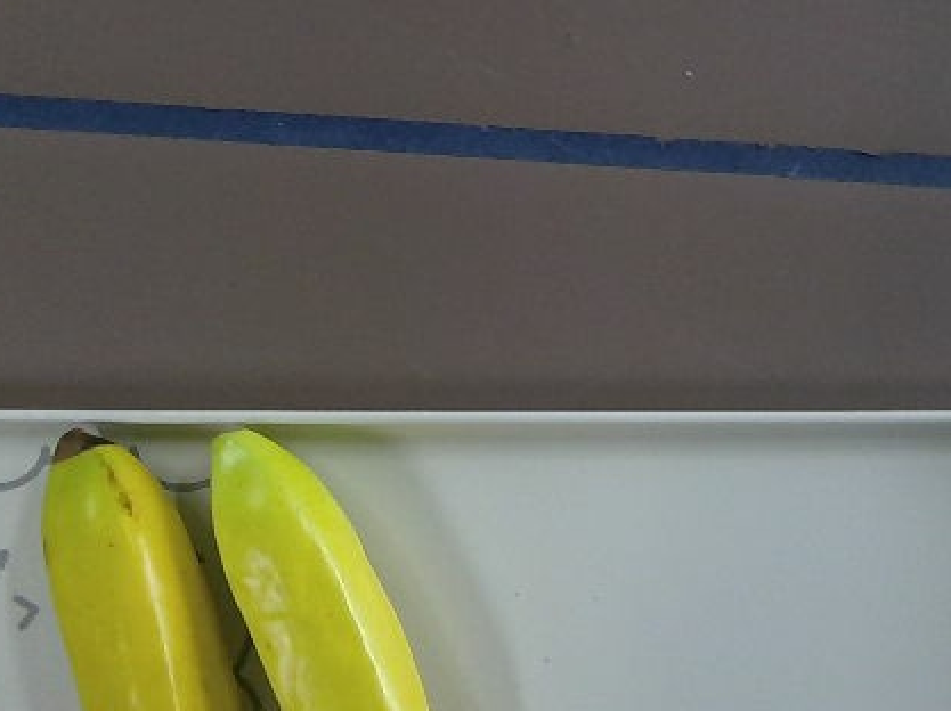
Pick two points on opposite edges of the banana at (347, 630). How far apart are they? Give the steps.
Physical span ≈ 3.7 cm
Endpoints: (263, 660), (395, 614)
Span in the image = √((395 − 263)² + (660 − 614)²) = 140 px
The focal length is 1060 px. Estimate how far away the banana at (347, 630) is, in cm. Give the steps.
Depth = focal length × physical span / span in the image = 1060 × 3.7 / 140 = 28.0 cm
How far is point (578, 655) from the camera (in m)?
0.316
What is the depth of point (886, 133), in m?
0.325
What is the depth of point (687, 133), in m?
0.323
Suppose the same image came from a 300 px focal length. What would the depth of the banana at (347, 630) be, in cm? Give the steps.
Depth = focal length × physical span / span in the image = 300 × 3.7 / 140 = 7.9 cm
